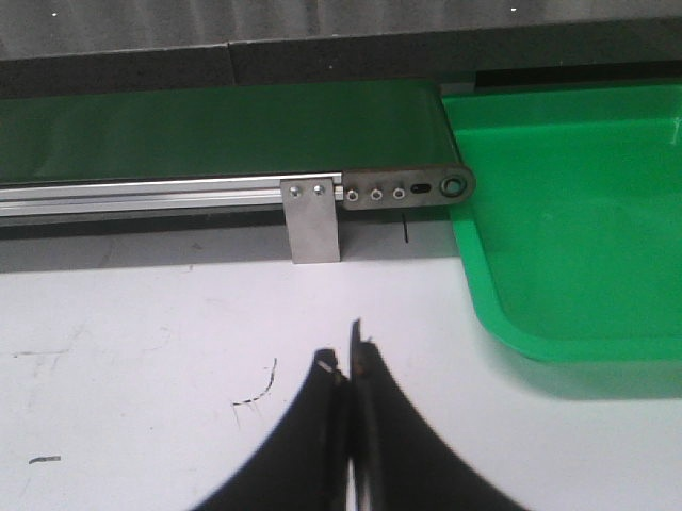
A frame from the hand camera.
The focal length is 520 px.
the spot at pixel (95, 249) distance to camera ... 0.396 meters.
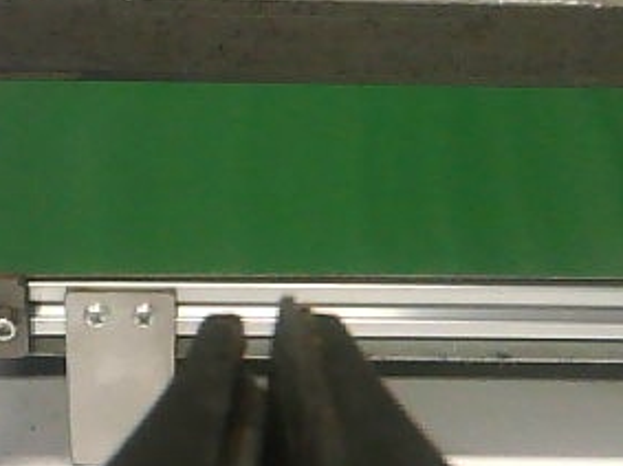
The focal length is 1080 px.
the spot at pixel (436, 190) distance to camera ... 0.385 meters.
